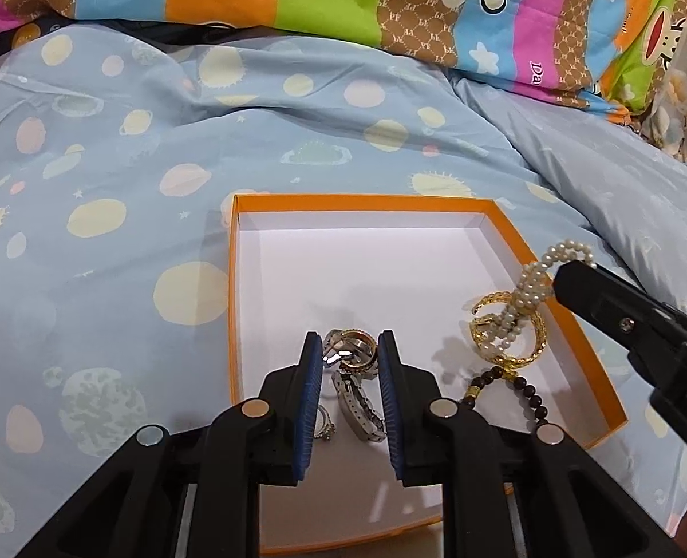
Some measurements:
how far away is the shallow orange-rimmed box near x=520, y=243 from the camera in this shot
24.4 centimetres
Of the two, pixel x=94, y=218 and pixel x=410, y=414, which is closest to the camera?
pixel x=410, y=414
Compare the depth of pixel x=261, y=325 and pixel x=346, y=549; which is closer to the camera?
pixel x=346, y=549
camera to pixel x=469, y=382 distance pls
19.1 centimetres
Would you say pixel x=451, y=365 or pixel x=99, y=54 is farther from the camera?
pixel x=99, y=54
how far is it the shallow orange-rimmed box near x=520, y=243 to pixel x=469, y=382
11.8 centimetres
